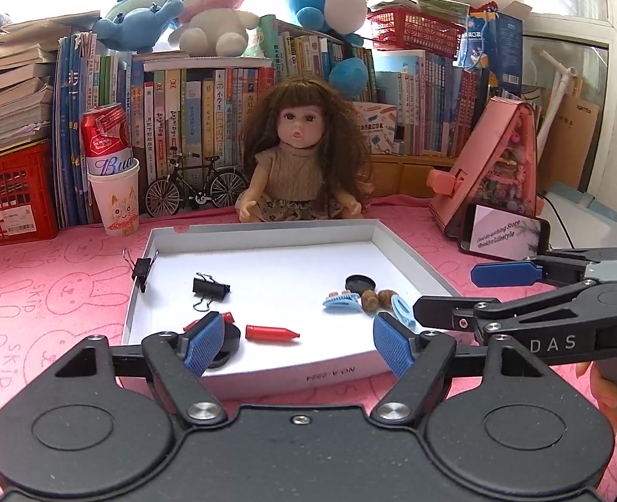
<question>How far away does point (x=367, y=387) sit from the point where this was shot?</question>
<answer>23.6 cm</answer>
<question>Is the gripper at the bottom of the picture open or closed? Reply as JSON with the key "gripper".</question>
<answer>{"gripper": "open"}</answer>
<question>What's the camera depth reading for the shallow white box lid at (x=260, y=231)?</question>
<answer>40.4 cm</answer>
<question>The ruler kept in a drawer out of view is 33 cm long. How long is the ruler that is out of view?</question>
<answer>33 cm long</answer>
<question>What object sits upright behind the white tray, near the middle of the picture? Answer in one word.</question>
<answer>Doll</answer>
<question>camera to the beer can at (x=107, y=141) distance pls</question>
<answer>33.3 cm</answer>
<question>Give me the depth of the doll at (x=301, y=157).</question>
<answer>45.6 cm</answer>
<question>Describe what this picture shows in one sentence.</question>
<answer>A black gripper with blue pads reaches toward a shallow white tray of small items on a pink cloth, with a long-haired figure, a model bicycle and rows of books behind it.</answer>
